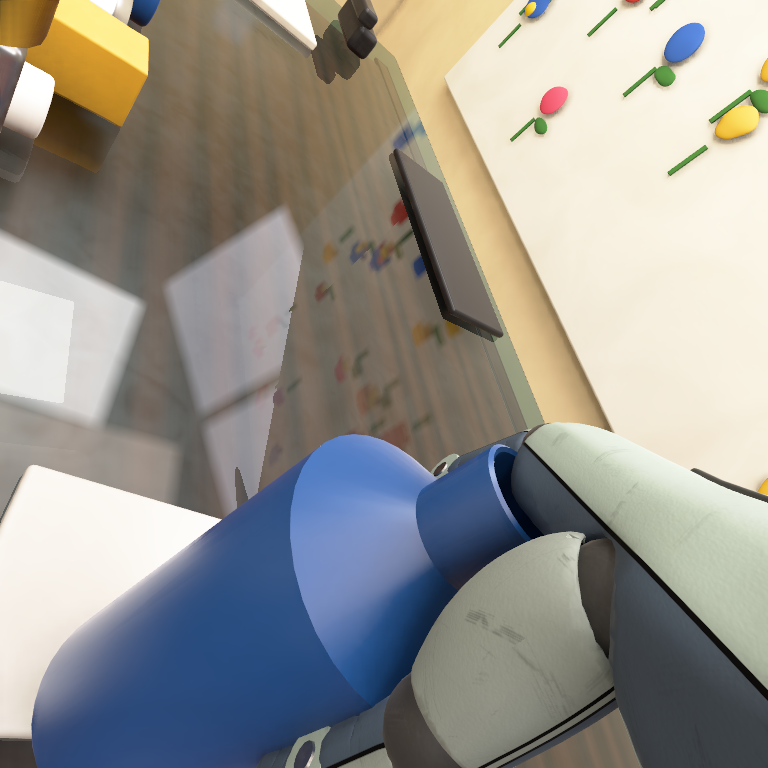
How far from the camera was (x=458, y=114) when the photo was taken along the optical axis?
2292 mm

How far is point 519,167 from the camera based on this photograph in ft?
6.276

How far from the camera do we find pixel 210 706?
0.366 feet

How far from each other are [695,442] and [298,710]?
1.463 m

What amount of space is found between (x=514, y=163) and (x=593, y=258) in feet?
1.857

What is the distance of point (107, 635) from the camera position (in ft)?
0.479

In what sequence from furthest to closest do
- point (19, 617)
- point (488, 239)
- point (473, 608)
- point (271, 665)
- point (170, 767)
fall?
point (488, 239)
point (19, 617)
point (170, 767)
point (271, 665)
point (473, 608)

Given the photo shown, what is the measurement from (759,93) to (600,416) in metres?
0.965

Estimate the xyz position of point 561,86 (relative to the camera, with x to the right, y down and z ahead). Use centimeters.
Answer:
(64.7, -108.5, 185.5)

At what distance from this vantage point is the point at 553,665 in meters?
0.069

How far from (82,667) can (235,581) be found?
0.263 feet

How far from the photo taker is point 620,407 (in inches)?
57.55

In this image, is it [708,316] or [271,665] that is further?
[708,316]

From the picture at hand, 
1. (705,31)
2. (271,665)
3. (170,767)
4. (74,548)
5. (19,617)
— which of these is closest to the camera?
(271,665)

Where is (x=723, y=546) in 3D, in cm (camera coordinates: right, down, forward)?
(4.1, 1.9, 6.1)

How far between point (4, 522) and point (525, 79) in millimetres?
2274

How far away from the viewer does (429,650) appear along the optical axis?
0.083 metres

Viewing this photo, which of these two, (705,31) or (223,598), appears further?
(705,31)

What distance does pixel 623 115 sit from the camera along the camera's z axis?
5.422 ft

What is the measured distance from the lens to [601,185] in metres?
1.655

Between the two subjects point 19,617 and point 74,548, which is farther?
point 74,548

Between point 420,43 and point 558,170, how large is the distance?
1.364m

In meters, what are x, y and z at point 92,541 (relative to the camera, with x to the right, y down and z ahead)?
(-0.143, 0.077, 0.250)
